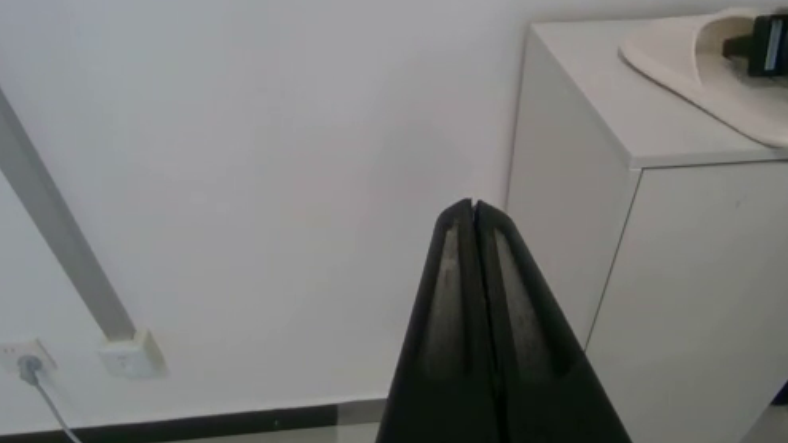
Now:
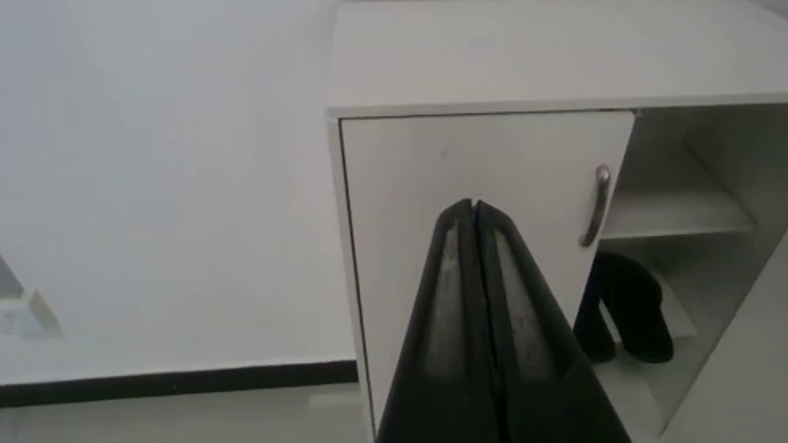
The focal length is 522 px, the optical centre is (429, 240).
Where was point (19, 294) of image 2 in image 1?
[132, 335]
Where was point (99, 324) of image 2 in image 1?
[210, 362]
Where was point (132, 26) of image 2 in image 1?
[296, 52]
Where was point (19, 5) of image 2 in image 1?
[180, 33]
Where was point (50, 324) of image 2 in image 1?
[159, 364]
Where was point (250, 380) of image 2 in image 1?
[357, 413]
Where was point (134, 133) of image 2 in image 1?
[280, 165]
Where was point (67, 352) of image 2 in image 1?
[172, 392]
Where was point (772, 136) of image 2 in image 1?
out of view
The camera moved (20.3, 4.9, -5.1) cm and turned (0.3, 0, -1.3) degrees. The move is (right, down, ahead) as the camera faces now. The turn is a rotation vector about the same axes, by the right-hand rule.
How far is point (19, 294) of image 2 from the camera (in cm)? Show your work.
In image 1: (132, 335)
Lens distortion: small
Corrected for the turn = (132, 335) rotated by (-0.3, 0, 1.3) degrees = (130, 331)
Parallax in x = 130 − 19 = 111 px
Pixels from centre = 130 − 429 = -299 px
Depth = (focal length × move right − pixels from centre × move ahead) ÷ parallax = (522 × 20.3 − (-299) × (-5.1)) ÷ 111 = (10596.6 − 1524.9) ÷ 111 = 9071.7 ÷ 111 = 81.7 cm
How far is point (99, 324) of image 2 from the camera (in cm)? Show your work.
In image 1: (210, 362)
Lens distortion: small
Corrected for the turn = (210, 362) rotated by (-0.3, 0, 1.3) degrees = (207, 360)
Parallax in x = 207 − 99 = 108 px
Pixels from centre = 207 − 429 = -222 px
Depth = (focal length × move right − pixels from centre × move ahead) ÷ parallax = (522 × 20.3 − (-222) × (-5.1)) ÷ 108 = (10596.6 − 1132.2) ÷ 108 = 9464.4 ÷ 108 = 87.6 cm
